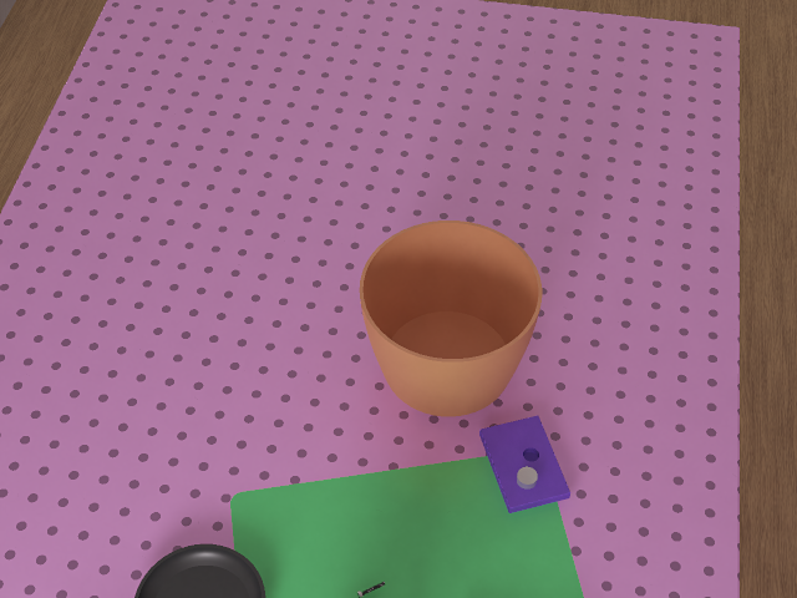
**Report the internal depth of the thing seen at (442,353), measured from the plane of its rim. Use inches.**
around 4.8 in

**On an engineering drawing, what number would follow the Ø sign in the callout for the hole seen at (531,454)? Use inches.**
around 0.6 in

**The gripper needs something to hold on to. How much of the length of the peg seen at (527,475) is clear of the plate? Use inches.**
around 0.4 in

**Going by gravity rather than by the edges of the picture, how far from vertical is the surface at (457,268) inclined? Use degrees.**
around 10 deg

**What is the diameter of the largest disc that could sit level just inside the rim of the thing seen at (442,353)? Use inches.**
around 6.9 in

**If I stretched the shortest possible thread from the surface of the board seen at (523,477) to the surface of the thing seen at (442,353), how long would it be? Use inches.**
around 1.0 in

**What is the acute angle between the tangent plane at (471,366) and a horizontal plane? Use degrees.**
around 87 deg

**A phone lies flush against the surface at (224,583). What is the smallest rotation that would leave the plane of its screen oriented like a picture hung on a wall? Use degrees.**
around 90 deg

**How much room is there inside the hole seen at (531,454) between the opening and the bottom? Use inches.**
around 0.4 in

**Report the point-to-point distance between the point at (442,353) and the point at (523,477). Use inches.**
around 7.2 in

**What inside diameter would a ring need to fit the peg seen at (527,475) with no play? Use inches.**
around 0.8 in

